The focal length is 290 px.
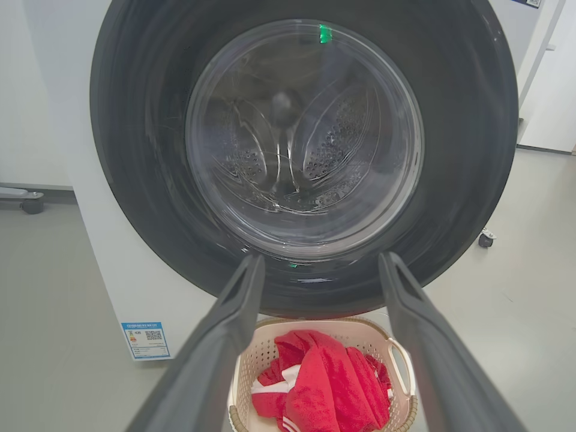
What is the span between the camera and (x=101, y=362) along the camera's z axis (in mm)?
533

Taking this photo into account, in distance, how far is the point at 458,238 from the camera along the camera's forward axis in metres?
0.357

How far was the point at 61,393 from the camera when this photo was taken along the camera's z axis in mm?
476

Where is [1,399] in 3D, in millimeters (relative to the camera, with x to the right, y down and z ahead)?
(-441, 282, 450)

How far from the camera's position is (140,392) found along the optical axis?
1.655ft

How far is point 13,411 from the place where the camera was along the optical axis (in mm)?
439

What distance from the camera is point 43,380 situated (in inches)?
19.17

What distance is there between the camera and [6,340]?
52.6 cm

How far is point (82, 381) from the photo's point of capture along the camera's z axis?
500 millimetres

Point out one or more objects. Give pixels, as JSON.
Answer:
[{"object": "door", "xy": [461, 150]}]

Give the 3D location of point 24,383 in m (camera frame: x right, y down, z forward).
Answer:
(-0.424, 0.269, 0.476)

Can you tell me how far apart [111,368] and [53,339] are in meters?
0.125
